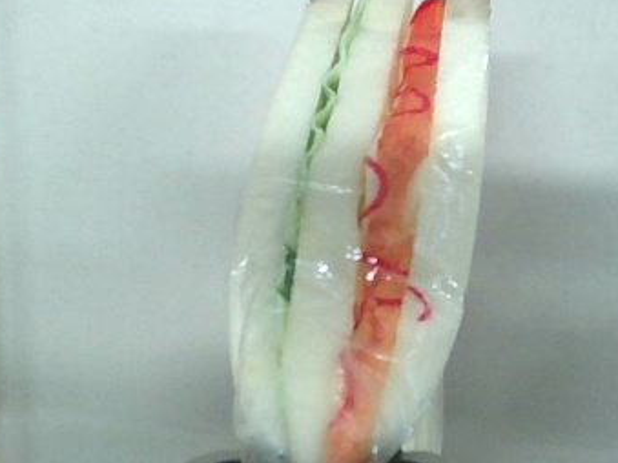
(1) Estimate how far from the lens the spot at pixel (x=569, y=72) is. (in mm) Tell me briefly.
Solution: Depth: 246 mm.
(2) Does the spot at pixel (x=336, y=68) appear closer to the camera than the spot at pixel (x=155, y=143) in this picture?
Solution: Yes.
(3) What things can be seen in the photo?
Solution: A wrapped sandwich with green and orange-red fillings is in front of a pale grey surface, with dark gripper tips at the bottom edge.
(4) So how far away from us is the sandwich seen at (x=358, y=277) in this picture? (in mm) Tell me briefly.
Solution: I'd say 130 mm.
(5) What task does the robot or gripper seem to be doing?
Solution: It seems to be picking up or holding a wrapped food item.
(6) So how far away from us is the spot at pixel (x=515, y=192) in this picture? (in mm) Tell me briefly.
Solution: The camera is 259 mm from the spot at pixel (x=515, y=192).
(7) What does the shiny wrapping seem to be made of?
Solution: It seems to be made of thin, clear plastic film.
